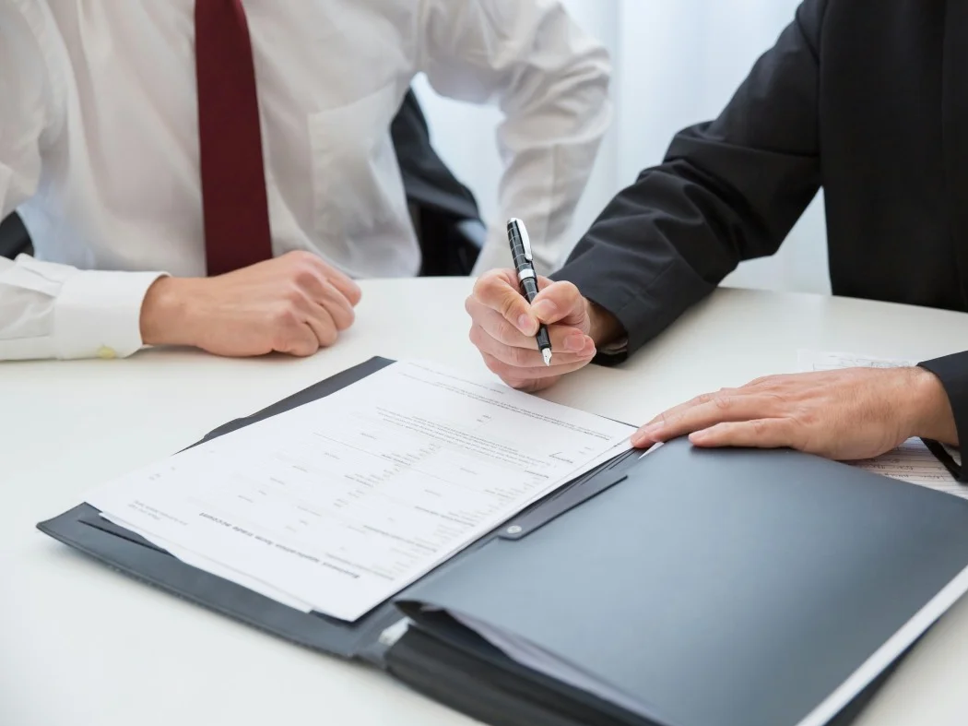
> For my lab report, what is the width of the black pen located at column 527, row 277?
1.2 cm
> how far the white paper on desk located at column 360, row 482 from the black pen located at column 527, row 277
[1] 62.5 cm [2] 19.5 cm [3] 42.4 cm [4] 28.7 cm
2
